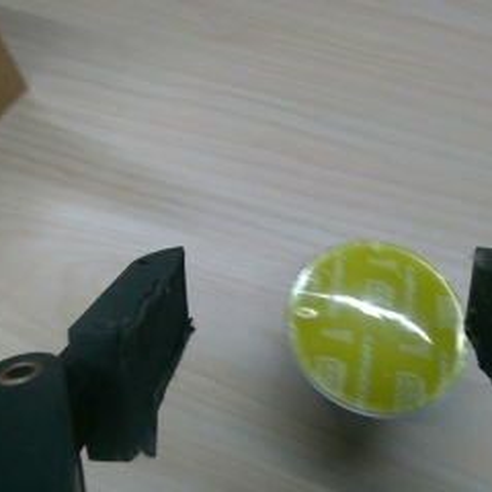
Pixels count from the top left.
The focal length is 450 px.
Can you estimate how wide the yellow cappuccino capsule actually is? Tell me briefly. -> About 0.049 m across.
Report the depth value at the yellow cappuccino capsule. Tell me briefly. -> The yellow cappuccino capsule sits about 0.129 m away.
